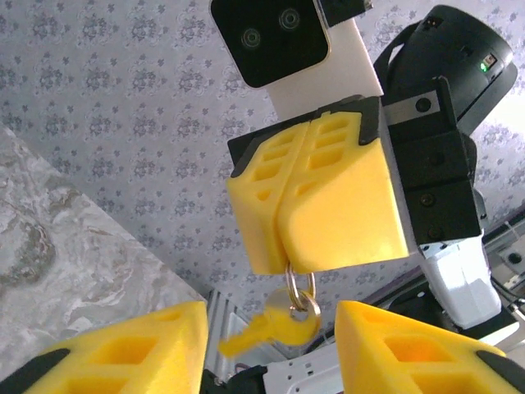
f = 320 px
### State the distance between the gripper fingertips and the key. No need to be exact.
0.01 metres

